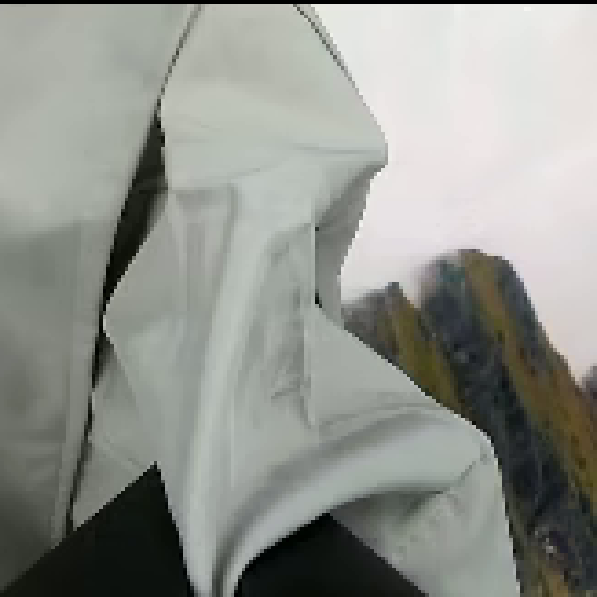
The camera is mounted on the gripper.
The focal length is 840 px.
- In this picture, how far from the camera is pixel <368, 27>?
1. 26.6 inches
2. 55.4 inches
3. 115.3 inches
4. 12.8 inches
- 1.
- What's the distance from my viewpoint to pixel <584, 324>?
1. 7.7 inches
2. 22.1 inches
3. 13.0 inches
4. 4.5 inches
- 2.
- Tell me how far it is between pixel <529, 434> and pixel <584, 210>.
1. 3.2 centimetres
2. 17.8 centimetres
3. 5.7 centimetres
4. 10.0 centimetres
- 2.
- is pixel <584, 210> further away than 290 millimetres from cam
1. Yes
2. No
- 1.
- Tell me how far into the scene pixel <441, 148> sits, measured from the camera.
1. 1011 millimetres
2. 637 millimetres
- 2.
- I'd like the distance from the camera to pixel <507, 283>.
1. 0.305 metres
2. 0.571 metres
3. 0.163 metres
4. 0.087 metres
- 2.
